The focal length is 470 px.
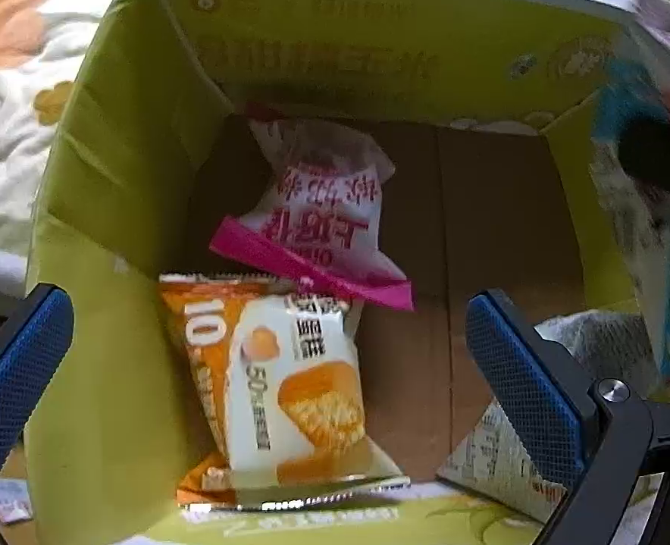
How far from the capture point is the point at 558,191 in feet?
1.070

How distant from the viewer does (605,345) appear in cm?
20.5

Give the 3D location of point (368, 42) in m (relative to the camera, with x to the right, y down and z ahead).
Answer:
(0.021, -0.126, 0.237)

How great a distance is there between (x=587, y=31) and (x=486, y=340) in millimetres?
221

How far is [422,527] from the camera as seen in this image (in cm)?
20.3

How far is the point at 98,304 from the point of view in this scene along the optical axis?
0.180 metres

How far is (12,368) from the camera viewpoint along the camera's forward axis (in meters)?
0.077

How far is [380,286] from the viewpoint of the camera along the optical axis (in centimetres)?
25.3

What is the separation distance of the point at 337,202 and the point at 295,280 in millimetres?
45

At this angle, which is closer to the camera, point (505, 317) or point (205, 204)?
point (505, 317)

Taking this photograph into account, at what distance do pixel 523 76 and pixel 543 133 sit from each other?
0.253 ft

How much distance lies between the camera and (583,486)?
0.194 feet

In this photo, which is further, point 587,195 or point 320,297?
point 587,195

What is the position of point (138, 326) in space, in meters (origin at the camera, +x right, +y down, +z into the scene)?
(-0.094, 0.030, 0.215)

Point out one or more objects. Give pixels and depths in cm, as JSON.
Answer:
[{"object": "white-and-pink snack bag", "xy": [325, 217], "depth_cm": 23.6}, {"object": "open green carton", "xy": [113, 179], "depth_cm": 19.0}, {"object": "orange-and-white cake packet", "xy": [287, 391], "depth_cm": 21.3}]

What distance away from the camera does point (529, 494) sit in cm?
19.8

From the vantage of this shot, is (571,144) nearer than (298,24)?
No

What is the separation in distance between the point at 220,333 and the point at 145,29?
154 mm
